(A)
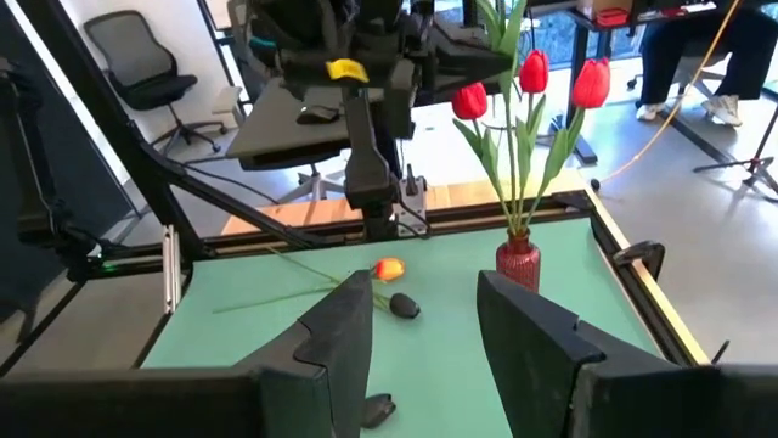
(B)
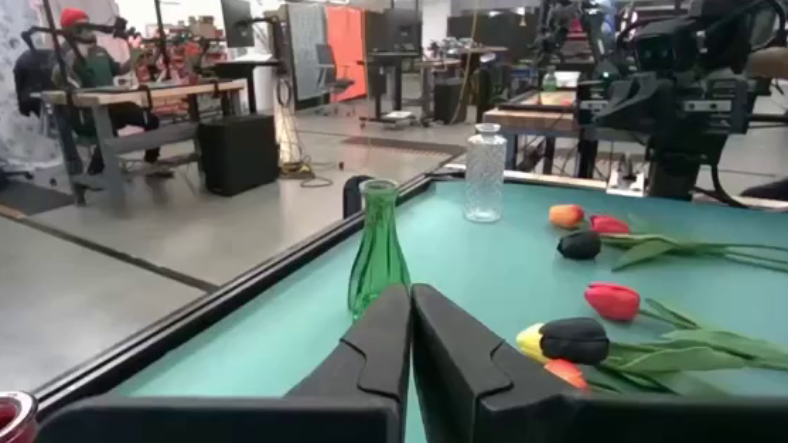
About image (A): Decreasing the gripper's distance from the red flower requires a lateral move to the right.
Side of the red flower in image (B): right.
